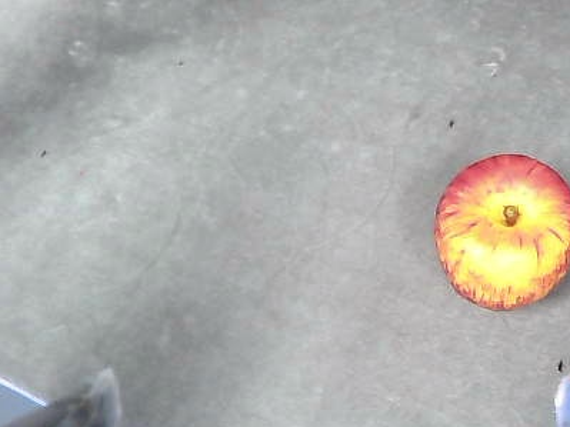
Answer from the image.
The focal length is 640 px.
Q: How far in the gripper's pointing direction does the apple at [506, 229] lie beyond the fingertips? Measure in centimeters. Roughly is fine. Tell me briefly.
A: Something like 17 centimetres.
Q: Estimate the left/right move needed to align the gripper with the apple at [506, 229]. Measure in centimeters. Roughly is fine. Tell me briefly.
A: 8 centimetres to the right, roughly.
